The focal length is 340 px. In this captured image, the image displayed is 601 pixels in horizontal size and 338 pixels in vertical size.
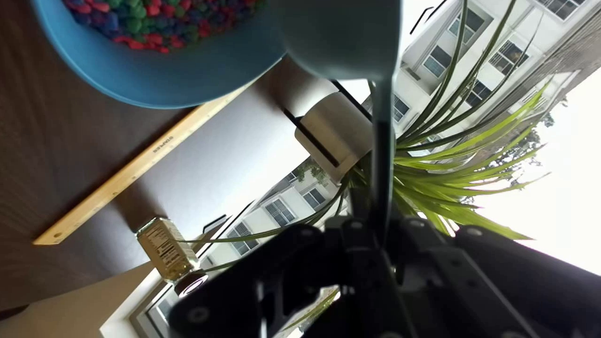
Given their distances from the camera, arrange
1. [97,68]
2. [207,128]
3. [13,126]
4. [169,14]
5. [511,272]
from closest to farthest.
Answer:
[511,272] < [97,68] < [169,14] < [13,126] < [207,128]

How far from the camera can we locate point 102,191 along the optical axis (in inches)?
13.70

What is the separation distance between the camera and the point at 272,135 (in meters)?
0.544

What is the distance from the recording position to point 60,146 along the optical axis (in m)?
0.271

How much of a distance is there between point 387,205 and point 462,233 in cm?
2.8

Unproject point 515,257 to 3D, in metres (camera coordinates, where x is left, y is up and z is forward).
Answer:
(-0.065, -0.027, 0.106)

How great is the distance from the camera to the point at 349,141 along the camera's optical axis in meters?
0.463

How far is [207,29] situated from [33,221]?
0.809ft

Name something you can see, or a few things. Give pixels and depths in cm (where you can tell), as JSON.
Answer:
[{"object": "scooper", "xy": [342, 37]}, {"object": "bowl", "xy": [141, 80], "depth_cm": 20.6}]

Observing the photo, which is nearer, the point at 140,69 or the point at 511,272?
the point at 511,272

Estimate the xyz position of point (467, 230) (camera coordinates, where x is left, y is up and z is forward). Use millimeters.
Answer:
(-57, -21, 119)

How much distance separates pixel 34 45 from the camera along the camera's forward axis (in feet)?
0.656

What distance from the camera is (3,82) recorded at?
8.06 inches

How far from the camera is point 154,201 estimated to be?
1.469 ft

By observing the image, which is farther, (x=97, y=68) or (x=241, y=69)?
(x=241, y=69)

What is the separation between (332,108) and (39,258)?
38.9cm

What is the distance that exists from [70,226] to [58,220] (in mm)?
18

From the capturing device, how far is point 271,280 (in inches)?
3.83
